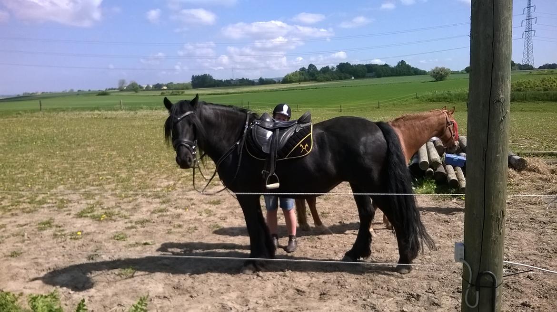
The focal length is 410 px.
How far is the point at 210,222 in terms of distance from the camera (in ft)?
22.0

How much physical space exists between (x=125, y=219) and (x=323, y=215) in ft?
11.1

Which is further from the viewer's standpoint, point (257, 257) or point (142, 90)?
point (142, 90)

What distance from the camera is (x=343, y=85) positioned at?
70.1 m

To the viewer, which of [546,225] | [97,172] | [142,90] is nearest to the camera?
[546,225]

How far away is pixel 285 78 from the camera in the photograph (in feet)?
262

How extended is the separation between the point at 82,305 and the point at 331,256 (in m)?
3.00

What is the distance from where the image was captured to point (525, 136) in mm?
14844

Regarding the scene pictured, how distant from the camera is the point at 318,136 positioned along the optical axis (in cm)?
476

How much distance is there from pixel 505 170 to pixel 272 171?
2553 mm

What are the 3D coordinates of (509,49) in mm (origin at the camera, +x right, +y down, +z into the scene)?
(1343, -623, 2355)

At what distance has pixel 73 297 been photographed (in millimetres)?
4227

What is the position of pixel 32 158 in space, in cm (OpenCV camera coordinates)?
(-786, 9, 1295)

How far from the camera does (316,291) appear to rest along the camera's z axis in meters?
4.19

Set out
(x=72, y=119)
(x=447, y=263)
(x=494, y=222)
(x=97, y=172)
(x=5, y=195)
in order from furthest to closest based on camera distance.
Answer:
1. (x=72, y=119)
2. (x=97, y=172)
3. (x=5, y=195)
4. (x=447, y=263)
5. (x=494, y=222)

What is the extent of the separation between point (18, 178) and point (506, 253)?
417 inches

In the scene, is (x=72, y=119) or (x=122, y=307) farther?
(x=72, y=119)

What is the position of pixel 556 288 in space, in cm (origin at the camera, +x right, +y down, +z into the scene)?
(267, 128, 389)

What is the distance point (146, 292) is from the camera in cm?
423

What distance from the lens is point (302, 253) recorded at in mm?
5316

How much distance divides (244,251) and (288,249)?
61cm

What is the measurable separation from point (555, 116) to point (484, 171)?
26.2 metres

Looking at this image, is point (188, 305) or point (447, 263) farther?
point (447, 263)
